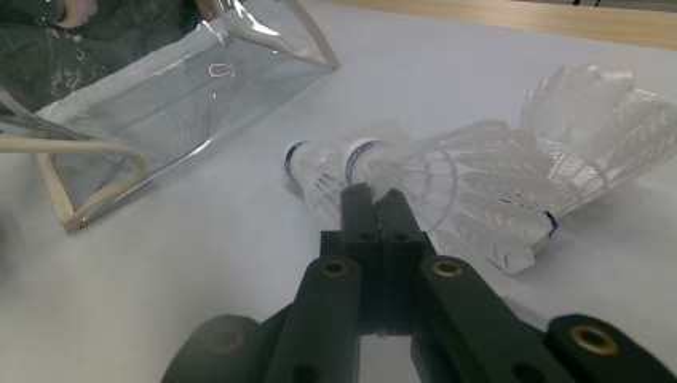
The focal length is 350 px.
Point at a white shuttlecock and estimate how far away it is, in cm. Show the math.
Position in the image: (602, 123)
Edge pixels: (561, 69), (622, 181)
Apparent size = √((622 - 561)² + (181 - 69)²) = 128 px
Real size ≈ 5.2 cm
Depth = focal length · real size / apparent size = 350 · 5.2 / 128 = 14.2 cm
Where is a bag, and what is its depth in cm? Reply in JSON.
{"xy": [138, 78], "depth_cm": 40.3}
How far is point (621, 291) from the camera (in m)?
0.13
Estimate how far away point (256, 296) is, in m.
0.17
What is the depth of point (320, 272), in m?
0.07
